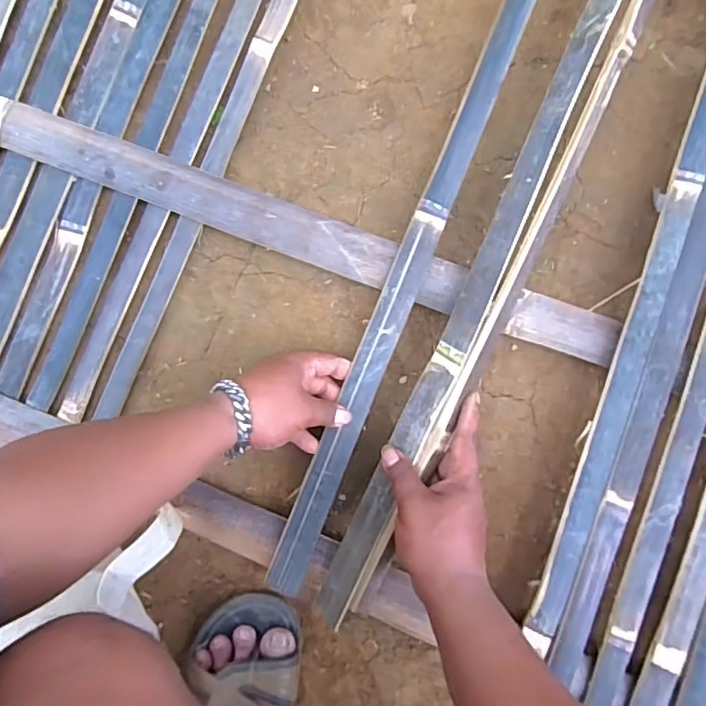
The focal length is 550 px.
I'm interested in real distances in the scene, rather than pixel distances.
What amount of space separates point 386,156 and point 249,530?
38.9 centimetres

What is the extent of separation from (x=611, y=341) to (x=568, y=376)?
0.174 ft

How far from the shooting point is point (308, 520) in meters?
0.521

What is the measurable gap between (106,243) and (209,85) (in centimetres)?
19.5

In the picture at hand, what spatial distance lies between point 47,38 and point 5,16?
5.5cm

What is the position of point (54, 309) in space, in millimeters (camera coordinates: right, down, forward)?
(-309, -46, 537)

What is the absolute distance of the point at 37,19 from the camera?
524 mm

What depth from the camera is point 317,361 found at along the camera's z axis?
19.63 inches

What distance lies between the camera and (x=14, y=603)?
0.935 ft

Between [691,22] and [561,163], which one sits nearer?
[561,163]

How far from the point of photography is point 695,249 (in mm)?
517

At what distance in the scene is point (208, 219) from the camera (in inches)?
20.70

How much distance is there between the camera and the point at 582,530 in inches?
20.60

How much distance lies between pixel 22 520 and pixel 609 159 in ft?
1.886

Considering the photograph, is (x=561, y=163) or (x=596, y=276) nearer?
(x=561, y=163)

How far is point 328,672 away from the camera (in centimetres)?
57.1

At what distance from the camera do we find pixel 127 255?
536 millimetres

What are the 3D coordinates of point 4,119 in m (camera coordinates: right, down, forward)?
(-0.360, -0.241, 0.510)

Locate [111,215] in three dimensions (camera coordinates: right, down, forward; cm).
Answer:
(-24.9, -14.3, 53.1)

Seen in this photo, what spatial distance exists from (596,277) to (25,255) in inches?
22.64
